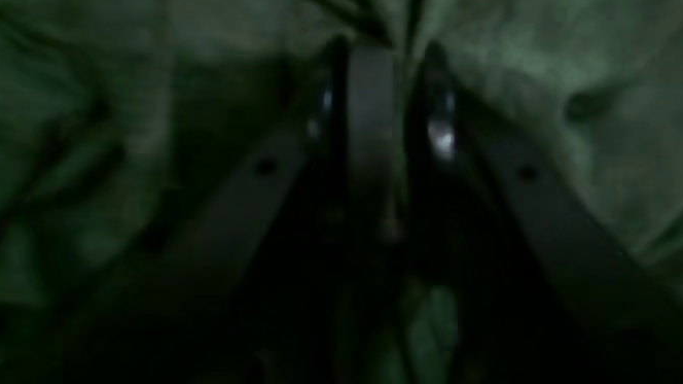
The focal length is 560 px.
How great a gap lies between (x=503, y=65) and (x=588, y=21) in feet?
0.086

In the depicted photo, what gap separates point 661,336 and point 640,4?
0.110 m

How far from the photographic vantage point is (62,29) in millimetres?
132

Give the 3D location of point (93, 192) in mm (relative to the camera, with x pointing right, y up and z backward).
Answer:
(-61, 1, -148)

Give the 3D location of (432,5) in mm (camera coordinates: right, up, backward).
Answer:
(21, 42, -122)

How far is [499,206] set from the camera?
76 millimetres

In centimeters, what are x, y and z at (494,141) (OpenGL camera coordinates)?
(2.4, 0.8, -8.5)

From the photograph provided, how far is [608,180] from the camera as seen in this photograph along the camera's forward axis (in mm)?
143

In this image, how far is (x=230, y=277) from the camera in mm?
66

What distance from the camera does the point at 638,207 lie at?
0.141m

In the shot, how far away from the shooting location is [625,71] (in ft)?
0.450

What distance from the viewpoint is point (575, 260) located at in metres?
0.064

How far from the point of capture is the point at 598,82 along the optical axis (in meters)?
0.137

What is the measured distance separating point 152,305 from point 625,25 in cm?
12.8

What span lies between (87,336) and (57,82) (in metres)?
0.098

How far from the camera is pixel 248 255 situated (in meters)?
0.069
